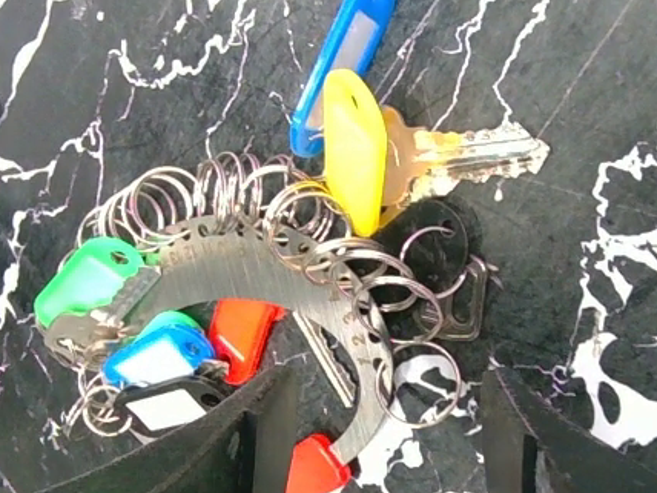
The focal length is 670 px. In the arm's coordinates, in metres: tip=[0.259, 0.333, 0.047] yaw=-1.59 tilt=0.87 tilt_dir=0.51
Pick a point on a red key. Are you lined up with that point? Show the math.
Red key: pixel (244, 318)
Going straight down, the gripper lands at: (448, 353)
Offset right in the image: about -0.069 m
Offset up in the image: about 0.004 m
Image right, in the arm's axes = (cos(yaw), sin(yaw)) = (cos(-1.59), sin(-1.59)) = (-0.019, -1.000)
Image up, in the arm's axes = (-sin(yaw), cos(yaw)) = (1.000, -0.019)
Move = offset right * image right + offset up * image up = -0.069 * (-0.019, -1.000) + 0.004 * (1.000, -0.019) = (0.005, 0.069) m
Target = tip + move = (0.259, 0.333) + (0.005, 0.069) = (0.264, 0.402) m
Distance to move = sqrt(0.005^2 + 0.069^2) = 0.069 m
Lined up (within 0.02 m)? 0.069 >= 0.02, so no
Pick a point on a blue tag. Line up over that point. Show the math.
Blue tag: pixel (363, 19)
Going straight down, the gripper lands at: (448, 353)
Offset right in the image: about -0.016 m
Offset up in the image: about 0.083 m
Image right, in the arm's axes = (cos(yaw), sin(yaw)) = (cos(-1.59), sin(-1.59)) = (-0.019, -1.000)
Image up, in the arm's axes = (-sin(yaw), cos(yaw)) = (1.000, -0.019)
Move = offset right * image right + offset up * image up = -0.016 * (-0.019, -1.000) + 0.083 * (1.000, -0.019) = (0.083, 0.014) m
Target = tip + move = (0.259, 0.333) + (0.083, 0.014) = (0.342, 0.347) m
Distance to move = sqrt(0.083^2 + 0.014^2) = 0.084 m
Already lined up (within 0.02 m)? 0.084 >= 0.02, so no
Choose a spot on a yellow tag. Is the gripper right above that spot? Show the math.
Yellow tag: pixel (353, 117)
Going straight down, the gripper lands at: (448, 353)
Offset right in the image: about -0.010 m
Offset up in the image: about 0.058 m
Image right, in the arm's axes = (cos(yaw), sin(yaw)) = (cos(-1.59), sin(-1.59)) = (-0.019, -1.000)
Image up, in the arm's axes = (-sin(yaw), cos(yaw)) = (1.000, -0.019)
Move = offset right * image right + offset up * image up = -0.010 * (-0.019, -1.000) + 0.058 * (1.000, -0.019) = (0.058, 0.009) m
Target = tip + move = (0.259, 0.333) + (0.058, 0.009) = (0.317, 0.342) m
Distance to move = sqrt(0.058^2 + 0.009^2) = 0.059 m
Lined up (within 0.02 m)? 0.059 >= 0.02, so no
